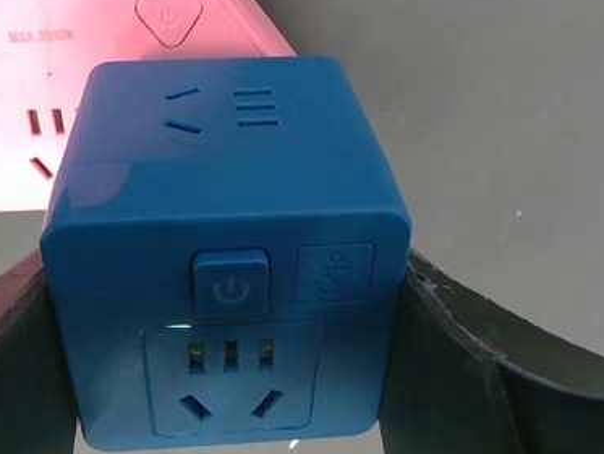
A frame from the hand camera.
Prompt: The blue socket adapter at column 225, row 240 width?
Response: 5.8 centimetres

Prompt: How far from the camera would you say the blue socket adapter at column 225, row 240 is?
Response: 10.0 centimetres

